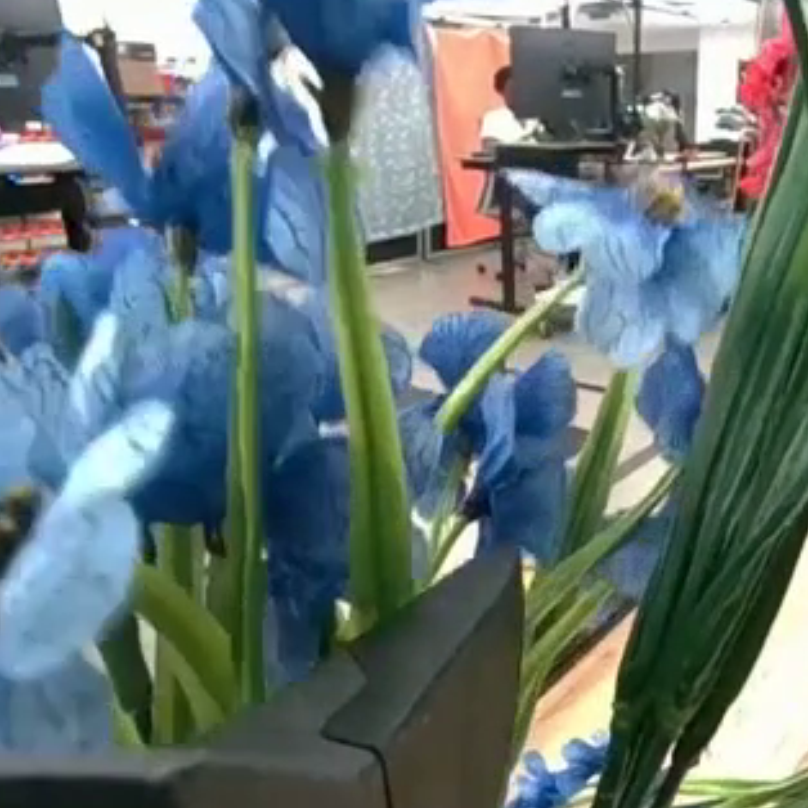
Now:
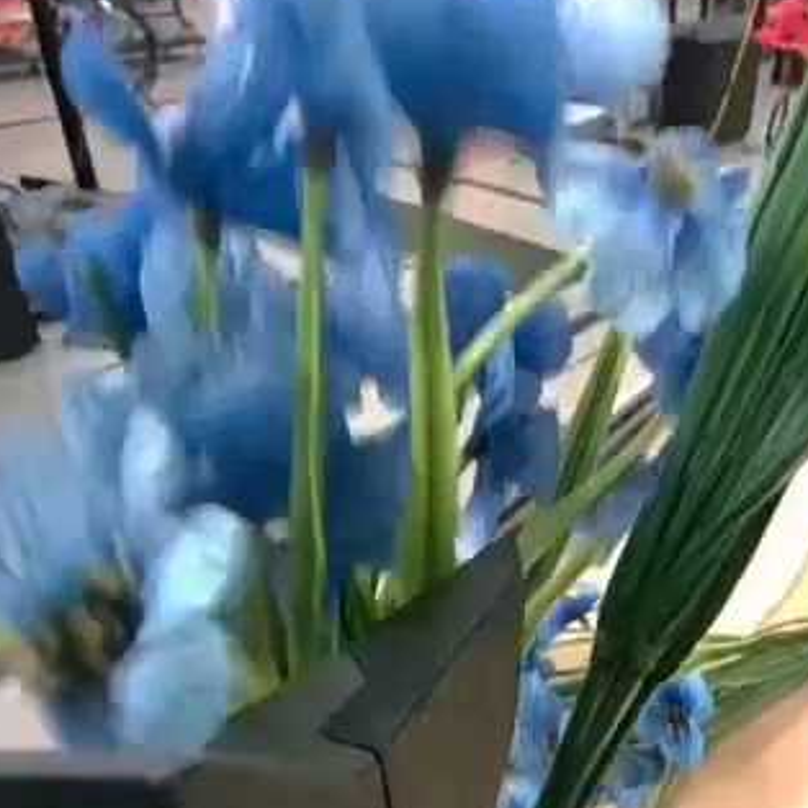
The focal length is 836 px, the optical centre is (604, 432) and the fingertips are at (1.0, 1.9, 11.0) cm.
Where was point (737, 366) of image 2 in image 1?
[745, 393]
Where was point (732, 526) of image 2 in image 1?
[756, 554]
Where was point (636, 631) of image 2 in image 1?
[661, 692]
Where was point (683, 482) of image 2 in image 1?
[698, 520]
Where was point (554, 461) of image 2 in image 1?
[557, 519]
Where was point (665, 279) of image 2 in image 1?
[656, 292]
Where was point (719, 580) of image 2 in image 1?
[746, 628]
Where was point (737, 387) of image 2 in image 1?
[747, 415]
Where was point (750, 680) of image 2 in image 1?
out of view
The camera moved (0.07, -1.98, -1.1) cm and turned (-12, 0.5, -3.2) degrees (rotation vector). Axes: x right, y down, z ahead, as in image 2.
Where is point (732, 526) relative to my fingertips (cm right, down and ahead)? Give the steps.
In image 1: (756, 554)
Lens distortion: small
Without the rotation = (756, 554) rotated by (12, -0.5, 3.2) degrees = (745, 386)
Disparity in y = 386 − 526 = -140 px
Pixels from centre = 386 − 432 = -46 px
Depth = (focal length × move down − pixels from centre × move ahead) / disparity = (836 × (-1.98) − (-46) × (-1.1)) / (-140) = (-1655.28 − 50.6) / (-140) = -1705.88 / (-140) = 12.2 cm
Right of the camera = (x − centre x) × depth / focal length = (732 − 604) × 12.2 / 836 = 1.9 cm
Down from the camera = (y − centre y) × depth / focal length = (526 − 432) × 12.2 / 836 = 1.4 cm
Offset = (right, down, depth) − fingertips = (1.9, 1.4, 12.2) − (1.0, 1.9, 11.0) = (0.9, -0.5, 1.2) cm
Between the fingers? maybe
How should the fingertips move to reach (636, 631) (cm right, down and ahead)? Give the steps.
In image 1: (661, 692)
Lens distortion: small
Without the rotation = (661, 692) rotated by (12, -0.5, 3.2) degrees = (642, 512)
Disparity in y = 512 − 631 = -119 px
Pixels from centre = 512 − 432 = 80 px
Depth = (focal length × move down − pixels from centre × move ahead) / disparity = (836 × (-1.98) − 80 × (-1.1)) / (-119) = (-1655.28 − (-88)) / (-119) = -1567.28 / (-119) = 13.2 cm
Right of the camera = (x − centre x) × depth / focal length = (636 − 604) × 13.2 / 836 = 0.5 cm
Down from the camera = (y − centre y) × depth / focal length = (631 − 432) × 13.2 / 836 = 3.1 cm
Offset = (right, down, depth) − fingertips = (0.5, 3.1, 13.2) − (1.0, 1.9, 11.0) = (-0.5, 1.2, 2.2) cm
Between the fingers? no
